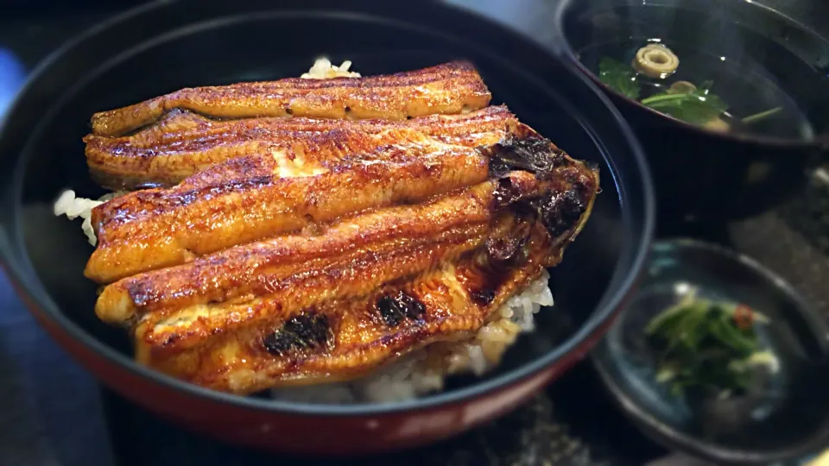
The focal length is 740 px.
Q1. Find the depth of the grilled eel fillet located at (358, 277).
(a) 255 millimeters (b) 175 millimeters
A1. b

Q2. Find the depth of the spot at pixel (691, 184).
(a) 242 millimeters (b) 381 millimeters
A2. a

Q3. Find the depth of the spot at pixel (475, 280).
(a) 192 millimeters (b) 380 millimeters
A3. a

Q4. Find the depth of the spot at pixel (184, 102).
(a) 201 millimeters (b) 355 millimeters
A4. a

